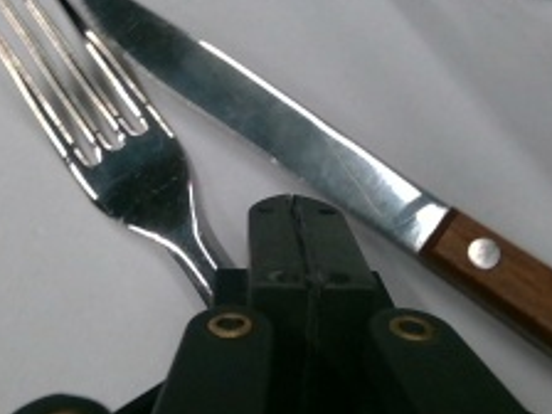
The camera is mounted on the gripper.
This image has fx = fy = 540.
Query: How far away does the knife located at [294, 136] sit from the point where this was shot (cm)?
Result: Looks like 11.9 centimeters.
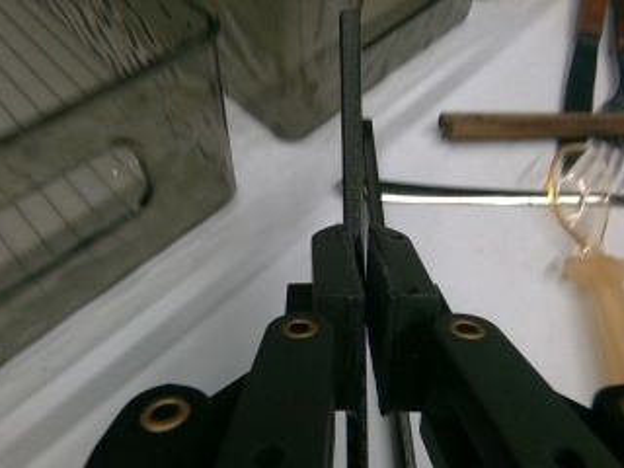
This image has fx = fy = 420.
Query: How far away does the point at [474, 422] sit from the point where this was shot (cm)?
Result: Looks like 5.6 centimeters.
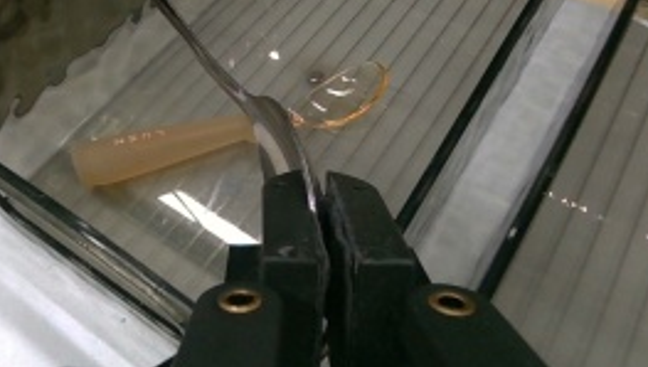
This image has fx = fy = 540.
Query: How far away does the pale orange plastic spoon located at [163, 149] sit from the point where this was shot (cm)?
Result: Looks like 20.4 centimeters.
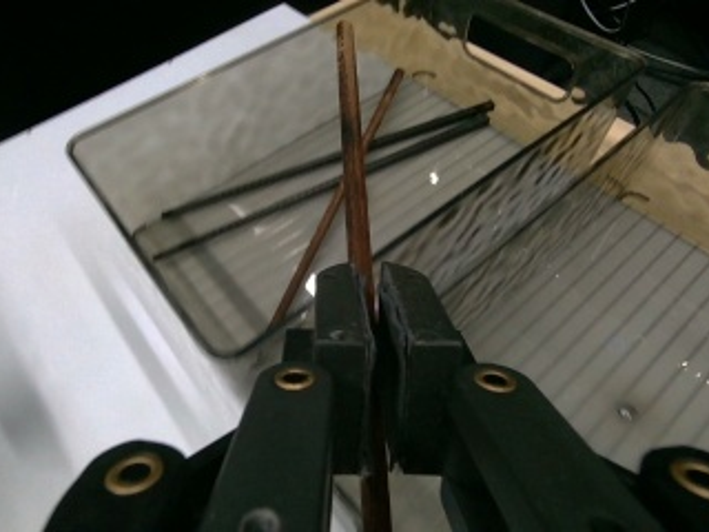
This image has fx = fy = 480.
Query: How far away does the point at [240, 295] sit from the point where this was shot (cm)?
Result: Looks like 26.3 centimeters.
